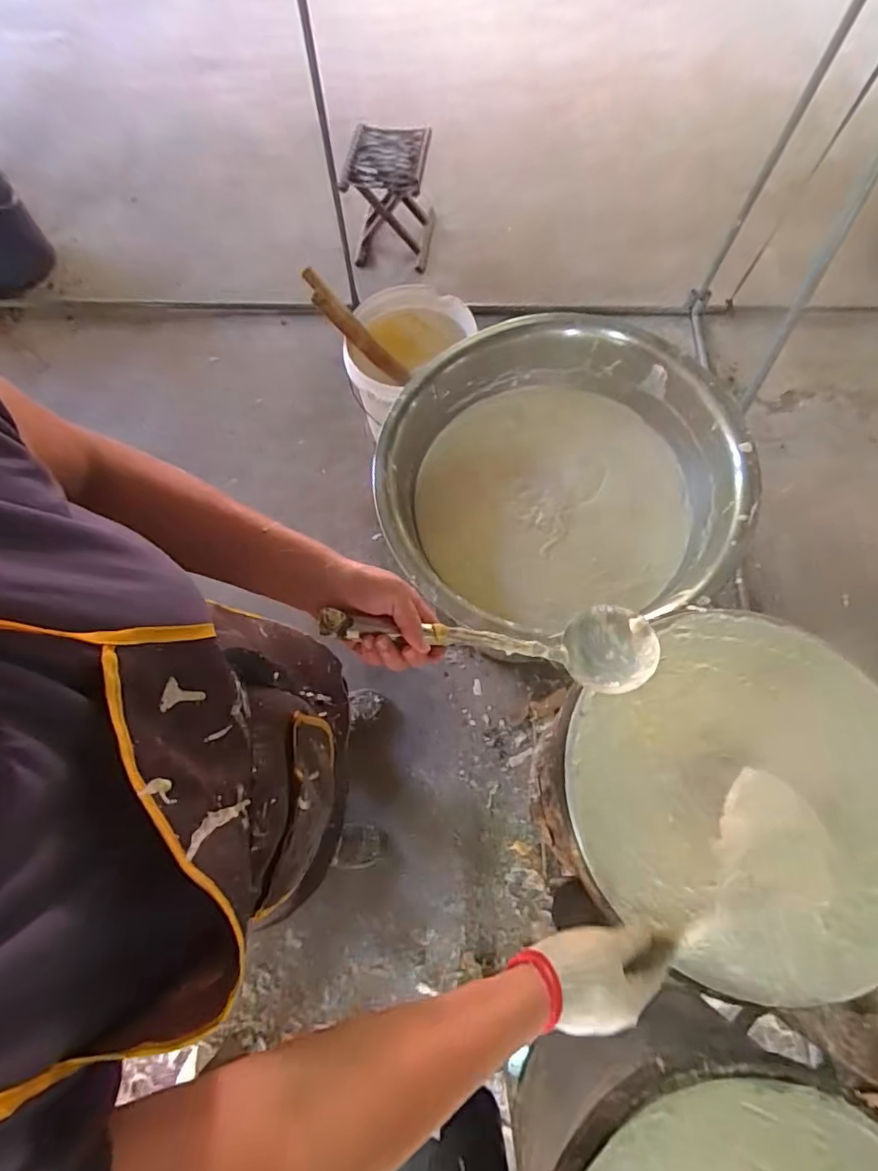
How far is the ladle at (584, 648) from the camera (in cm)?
49.3
